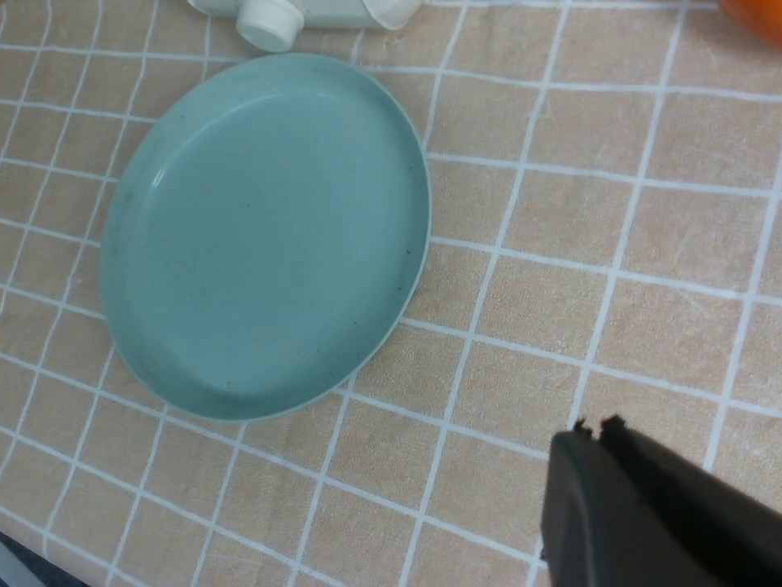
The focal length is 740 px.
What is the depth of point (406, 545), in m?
0.315
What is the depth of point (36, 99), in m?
0.491
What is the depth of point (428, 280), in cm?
33.7
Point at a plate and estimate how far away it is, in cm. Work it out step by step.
Location: (270, 213)
Opposite edges: (180, 409), (351, 67)
Apparent span = √((351 − 180)² + (409 − 67)²) = 382 px
Physical span ≈ 18.8 cm
Distance from the camera = focal length × physical span ÷ apparent span = 740 × 18.8 ÷ 382 = 36.4 cm
